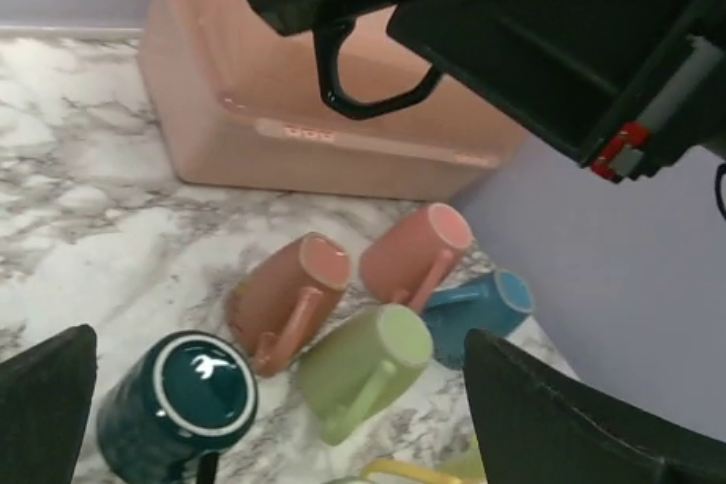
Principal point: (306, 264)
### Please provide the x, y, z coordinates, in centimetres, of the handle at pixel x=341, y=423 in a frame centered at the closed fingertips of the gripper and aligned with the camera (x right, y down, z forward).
(3.5, 10.7, 34.3)

